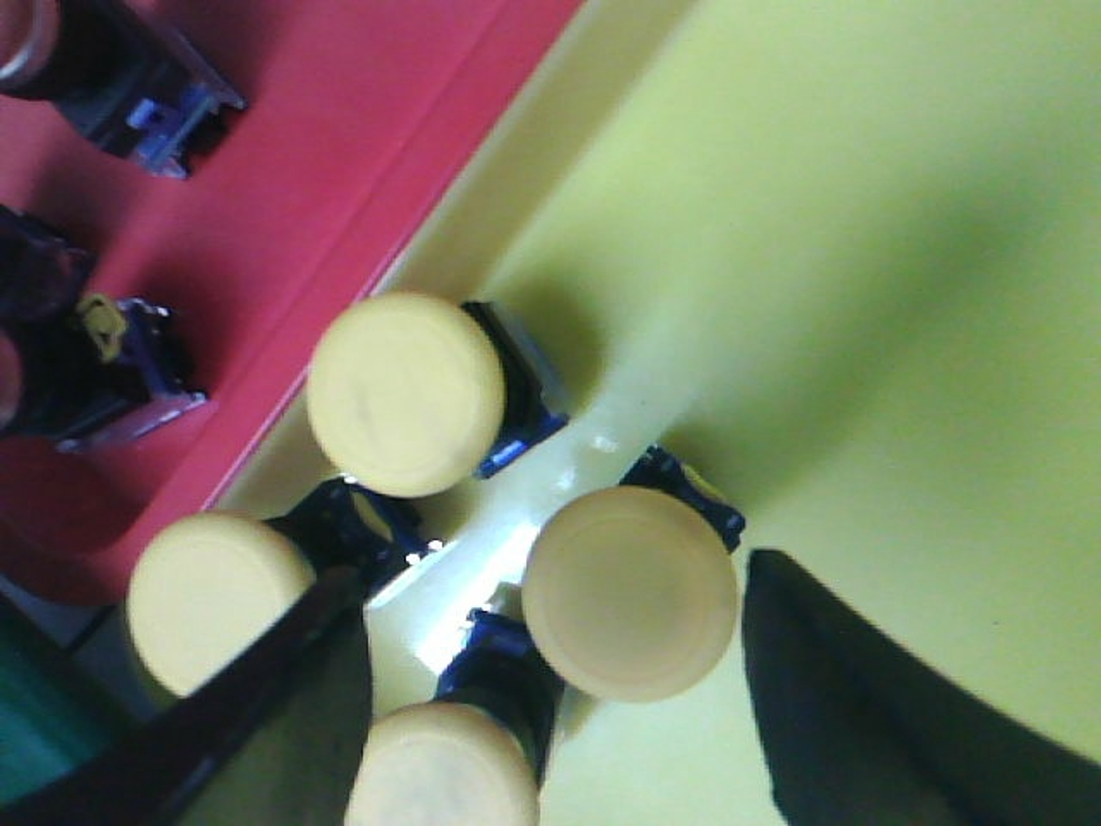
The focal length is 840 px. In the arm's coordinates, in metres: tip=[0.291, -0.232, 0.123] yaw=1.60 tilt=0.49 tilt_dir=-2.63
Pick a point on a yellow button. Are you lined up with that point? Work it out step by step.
Yellow button: at (628, 592)
Spot straight below the gripper: (601, 589)
Offset right in the picture ≈ 0.005 m
Offset up in the picture ≈ -0.001 m
Picture right, in the arm's axes = (cos(yaw), sin(yaw)) = (cos(1.60), sin(1.60)) = (-0.029, 1.000)
Picture up, in the arm's axes = (-sin(yaw), cos(yaw)) = (-1.000, -0.029)
Move = offset right × picture right + offset up × picture up = 0.005 × (-0.029, 1.000) + (-0.001) × (-1.000, -0.029) = (0.001, 0.005) m
Goal = tip + move = (0.291, -0.232) + (0.001, 0.005) = (0.292, -0.227) m
Length of the move = √(0.001² + 0.005²) = 0.005 m
Lined up (within 0.02 m)? 0.005 < 0.02, so yes
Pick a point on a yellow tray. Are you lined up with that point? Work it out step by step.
Yellow tray: at (793, 236)
Spot straight below the gripper: (601, 589)
Offset right in the picture ≈ 0.038 m
Offset up in the picture ≈ 0.076 m
Picture right, in the arm's axes = (cos(yaw), sin(yaw)) = (cos(1.60), sin(1.60)) = (-0.029, 1.000)
Picture up, in the arm's axes = (-sin(yaw), cos(yaw)) = (-1.000, -0.029)
Move = offset right × picture right + offset up × picture up = 0.038 × (-0.029, 1.000) + 0.076 × (-1.000, -0.029) = (-0.077, 0.036) m
Goal = tip + move = (0.291, -0.232) + (-0.077, 0.036) = (0.214, -0.196) m
Length of the move = √((-0.077)² + 0.036²) = 0.085 m
Lined up (within 0.02 m)? 0.085 ≥ 0.02, so no
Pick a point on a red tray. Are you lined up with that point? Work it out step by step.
Red tray: at (375, 95)
Spot straight below the gripper: (601, 589)
Offset right in the picture ≈ -0.070 m
Offset up in the picture ≈ 0.122 m
Picture right, in the arm's axes = (cos(yaw), sin(yaw)) = (cos(1.60), sin(1.60)) = (-0.029, 1.000)
Picture up, in the arm's axes = (-sin(yaw), cos(yaw)) = (-1.000, -0.029)
Move = offset right × picture right + offset up × picture up = -0.070 × (-0.029, 1.000) + 0.122 × (-1.000, -0.029) = (-0.120, -0.074) m
Goal = tip + move = (0.291, -0.232) + (-0.120, -0.074) = (0.171, -0.306) m
Length of the move = √((-0.120)² + (-0.074)²) = 0.141 m
Lined up (within 0.02 m)? 0.141 ≥ 0.02, so no
